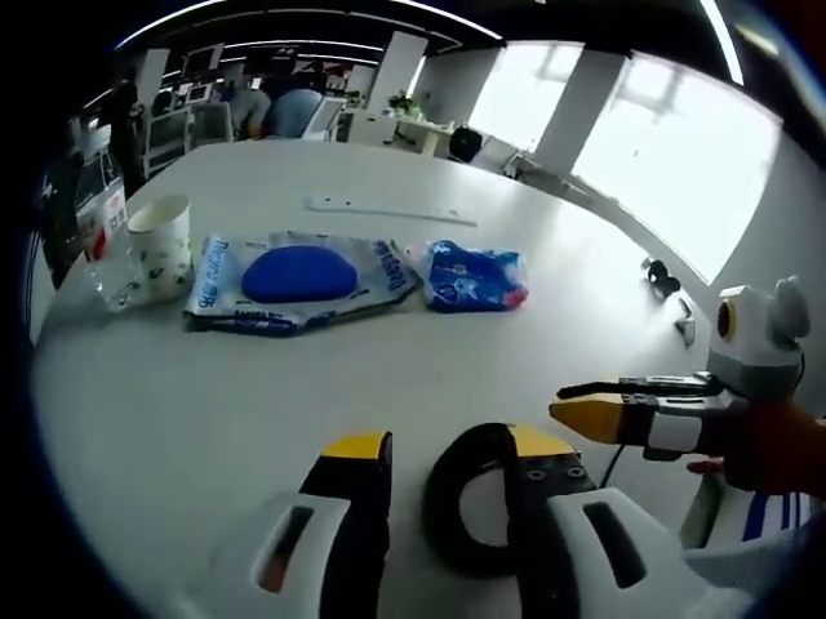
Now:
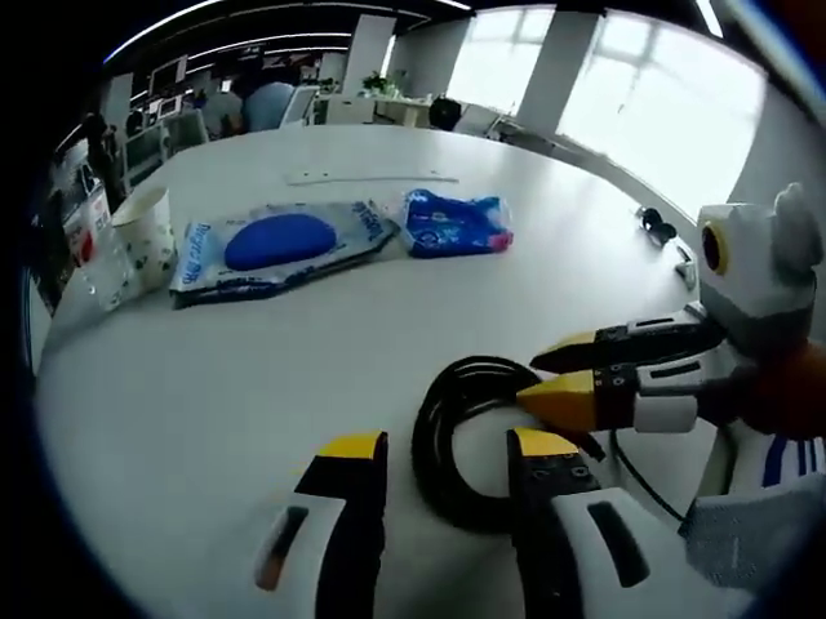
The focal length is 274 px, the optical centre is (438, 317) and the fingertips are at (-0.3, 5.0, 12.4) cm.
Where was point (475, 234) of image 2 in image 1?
[492, 289]
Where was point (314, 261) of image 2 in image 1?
[335, 305]
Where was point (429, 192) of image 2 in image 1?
[452, 244]
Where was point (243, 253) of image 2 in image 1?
[262, 283]
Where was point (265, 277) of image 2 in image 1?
[285, 315]
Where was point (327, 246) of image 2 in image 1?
[348, 289]
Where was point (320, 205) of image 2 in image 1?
[342, 240]
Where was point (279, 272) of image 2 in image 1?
[299, 312]
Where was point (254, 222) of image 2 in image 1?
[275, 249]
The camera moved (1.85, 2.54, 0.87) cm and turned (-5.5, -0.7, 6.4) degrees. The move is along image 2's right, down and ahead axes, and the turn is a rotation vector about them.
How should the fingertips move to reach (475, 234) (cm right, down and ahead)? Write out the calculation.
Match in image 1: (492, 289)
Lens distortion: too large to triangulate
Estimated depth ≈ 29.6 cm
Right of the camera ≈ 4.1 cm
Down from the camera ≈ -9.4 cm
From the fingertips = (right, down, depth) − fingertips = (4.1, -9.4, 29.6) − (-0.3, 5.0, 12.4) = (4.4, -14.4, 17.2) cm
Between the fingers? no
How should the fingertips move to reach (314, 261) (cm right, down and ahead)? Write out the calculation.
Match in image 1: (335, 305)
Lens distortion: too large to triangulate
Estimated depth ≈ 21.0 cm
Right of the camera ≈ -10.5 cm
Down from the camera ≈ -4.7 cm
From the fingertips = (right, down, depth) − fingertips = (-10.5, -4.7, 21.0) − (-0.3, 5.0, 12.4) = (-10.2, -9.7, 8.6) cm
Between the fingers? no
